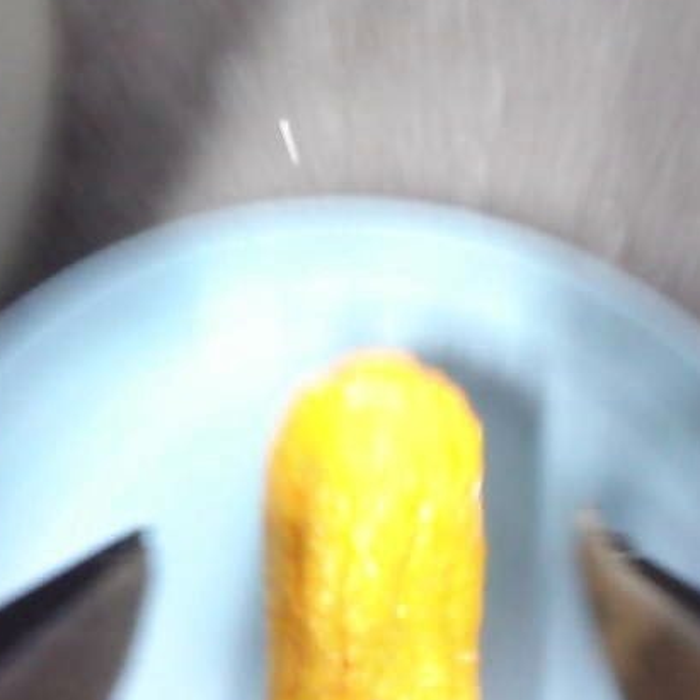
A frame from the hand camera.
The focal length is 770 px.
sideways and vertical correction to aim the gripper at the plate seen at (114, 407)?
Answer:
5.5 centimetres left / 1.0 centimetres up
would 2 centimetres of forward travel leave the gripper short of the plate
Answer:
Yes
